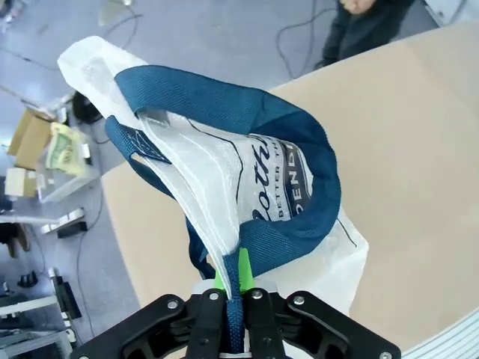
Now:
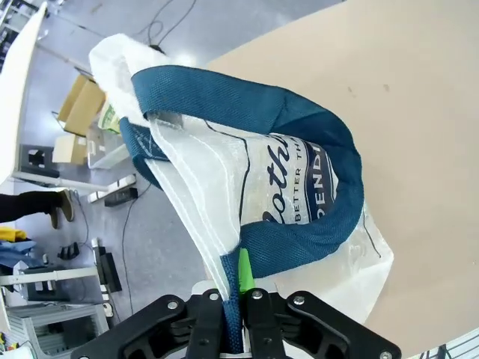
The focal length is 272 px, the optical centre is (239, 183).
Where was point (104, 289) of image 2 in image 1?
[65, 316]
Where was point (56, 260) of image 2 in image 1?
[17, 288]
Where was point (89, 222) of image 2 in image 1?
[44, 252]
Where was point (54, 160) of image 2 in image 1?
[6, 192]
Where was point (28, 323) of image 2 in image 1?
[2, 354]
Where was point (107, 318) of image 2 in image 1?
[71, 344]
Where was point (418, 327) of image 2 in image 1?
out of view
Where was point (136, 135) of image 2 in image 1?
moved
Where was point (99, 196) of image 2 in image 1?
[51, 228]
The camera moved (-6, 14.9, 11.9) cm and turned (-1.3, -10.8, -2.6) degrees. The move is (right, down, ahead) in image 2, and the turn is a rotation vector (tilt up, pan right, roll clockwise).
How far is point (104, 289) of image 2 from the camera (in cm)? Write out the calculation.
Match in image 1: (65, 316)
Lens distortion: too large to triangulate
Depth by eye ≈ 178.0 cm
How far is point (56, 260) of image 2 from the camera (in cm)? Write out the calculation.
Match in image 1: (17, 288)
Lens distortion: too large to triangulate
Depth by eye ≈ 219.5 cm
